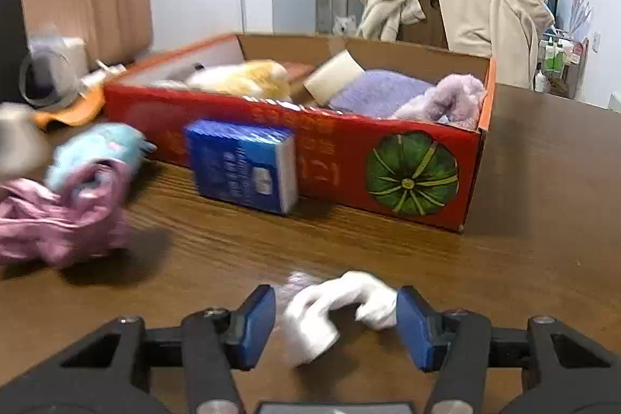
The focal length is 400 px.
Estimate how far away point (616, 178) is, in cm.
31.7
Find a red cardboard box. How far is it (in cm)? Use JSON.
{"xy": [164, 113], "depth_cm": 28.9}
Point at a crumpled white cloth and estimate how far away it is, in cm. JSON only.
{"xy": [311, 319], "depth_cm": 16.2}
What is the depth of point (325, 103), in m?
0.406
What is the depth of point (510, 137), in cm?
38.0
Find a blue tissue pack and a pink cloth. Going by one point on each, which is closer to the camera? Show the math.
Blue tissue pack: pixel (242, 164), depth ≈ 24.6 cm
Pink cloth: pixel (52, 215), depth ≈ 19.9 cm
Compare the depths: 19.9 < 24.6
Closer to the camera: pink cloth
